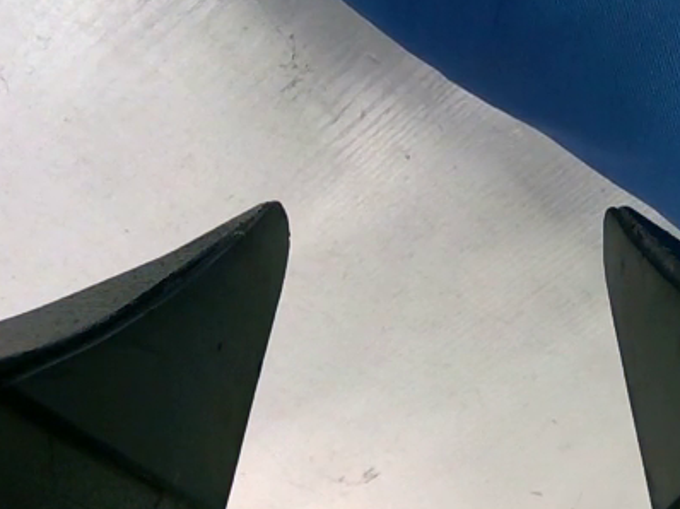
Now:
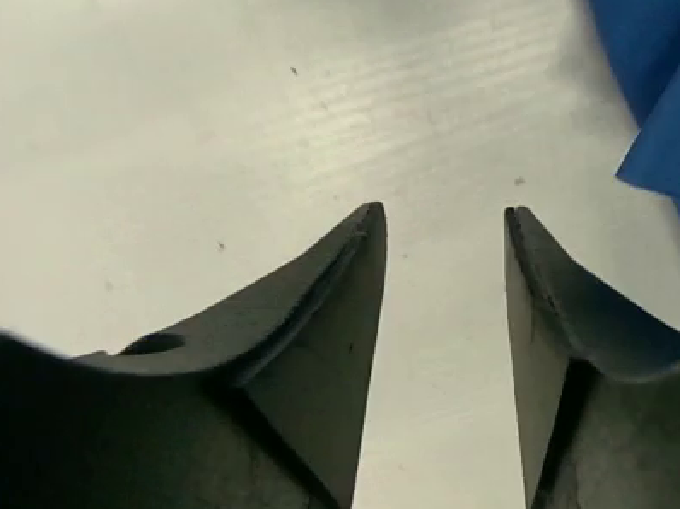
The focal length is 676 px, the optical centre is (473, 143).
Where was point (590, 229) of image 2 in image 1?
hidden
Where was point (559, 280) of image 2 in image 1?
on the gripper
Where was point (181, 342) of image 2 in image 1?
on the gripper
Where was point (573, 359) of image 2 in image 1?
on the gripper
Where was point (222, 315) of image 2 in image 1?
on the gripper
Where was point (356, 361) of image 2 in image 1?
on the gripper
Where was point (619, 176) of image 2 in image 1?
moved
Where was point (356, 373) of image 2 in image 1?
on the gripper
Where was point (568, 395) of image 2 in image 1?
on the gripper
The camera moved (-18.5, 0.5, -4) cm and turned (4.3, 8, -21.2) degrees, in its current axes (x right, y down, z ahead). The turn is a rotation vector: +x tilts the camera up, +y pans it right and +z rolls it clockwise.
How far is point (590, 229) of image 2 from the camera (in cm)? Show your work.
Same point in image 1: hidden, so can't triangulate
Estimated depth ≈ 26.1 cm
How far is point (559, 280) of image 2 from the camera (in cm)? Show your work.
Same point in image 1: it moves with the camera, so can't triangulate
Estimated depth ≈ 9.9 cm
